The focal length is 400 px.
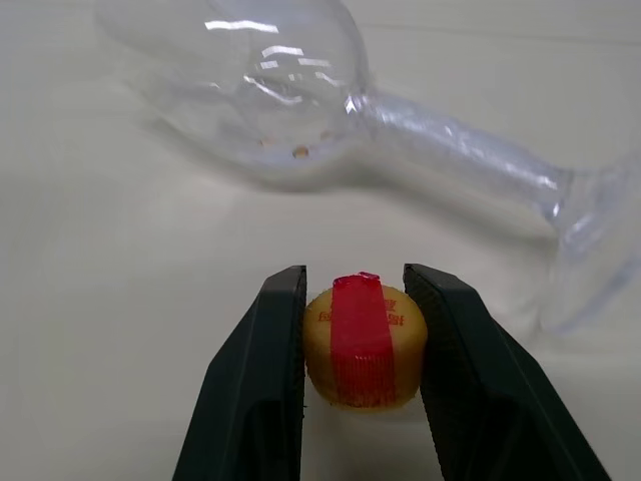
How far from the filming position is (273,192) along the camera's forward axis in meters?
0.142

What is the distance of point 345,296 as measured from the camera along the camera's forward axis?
8.4cm

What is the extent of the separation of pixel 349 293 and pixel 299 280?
0.012 metres

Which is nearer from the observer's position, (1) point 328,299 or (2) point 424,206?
(1) point 328,299

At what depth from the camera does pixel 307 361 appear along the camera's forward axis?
0.257 feet

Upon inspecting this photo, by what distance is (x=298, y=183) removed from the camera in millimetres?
141

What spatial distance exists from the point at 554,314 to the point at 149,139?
15.2 centimetres

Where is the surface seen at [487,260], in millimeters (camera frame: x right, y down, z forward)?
(55, 7, 123)

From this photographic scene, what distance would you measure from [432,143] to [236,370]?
0.105m

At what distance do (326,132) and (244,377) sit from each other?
103mm

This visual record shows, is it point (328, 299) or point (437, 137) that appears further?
point (437, 137)

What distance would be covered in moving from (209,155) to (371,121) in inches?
2.38

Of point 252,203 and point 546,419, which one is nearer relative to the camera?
point 546,419

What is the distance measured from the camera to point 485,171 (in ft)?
0.424

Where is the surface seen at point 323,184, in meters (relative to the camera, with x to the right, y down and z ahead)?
(0.004, -0.019, 0.141)

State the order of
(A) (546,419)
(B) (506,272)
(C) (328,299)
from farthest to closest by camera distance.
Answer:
(B) (506,272)
(C) (328,299)
(A) (546,419)

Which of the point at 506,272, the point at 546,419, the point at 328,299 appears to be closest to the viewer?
the point at 546,419

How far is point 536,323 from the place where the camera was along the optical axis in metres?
0.114

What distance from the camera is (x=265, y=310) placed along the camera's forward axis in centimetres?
7.4

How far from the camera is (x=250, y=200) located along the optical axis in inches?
5.49

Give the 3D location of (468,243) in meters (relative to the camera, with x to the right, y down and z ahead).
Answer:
(0.050, 0.001, 0.126)

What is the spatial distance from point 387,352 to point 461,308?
1.6 cm

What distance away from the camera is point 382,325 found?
0.247 feet
